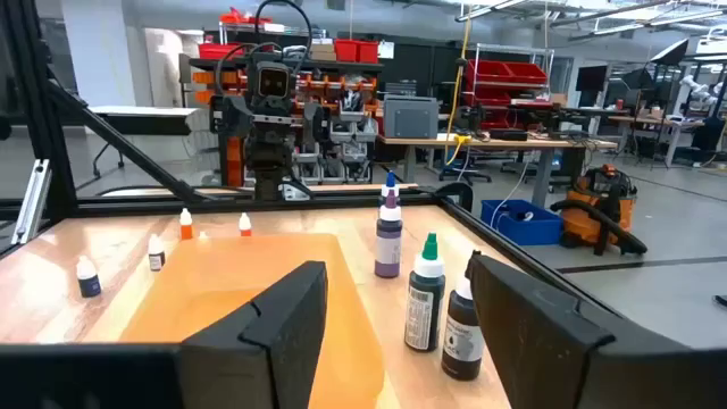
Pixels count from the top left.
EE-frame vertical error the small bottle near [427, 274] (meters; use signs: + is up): -0.122
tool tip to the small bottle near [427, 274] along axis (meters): 0.198
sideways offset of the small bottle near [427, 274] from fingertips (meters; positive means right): +0.046
